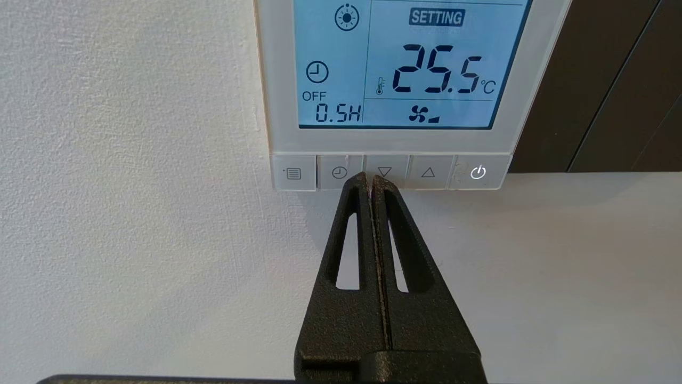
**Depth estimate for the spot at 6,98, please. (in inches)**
The spot at 6,98 sits about 4.4 in away.

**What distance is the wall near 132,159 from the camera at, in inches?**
Roughly 5.1 in from the viewpoint.

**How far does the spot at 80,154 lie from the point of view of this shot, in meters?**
The spot at 80,154 sits about 0.126 m away.

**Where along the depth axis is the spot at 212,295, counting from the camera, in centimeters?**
17.6 cm from the camera.

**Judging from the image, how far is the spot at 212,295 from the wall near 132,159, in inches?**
Estimated: 3.2 in.

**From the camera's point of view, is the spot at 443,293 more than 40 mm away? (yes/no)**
yes

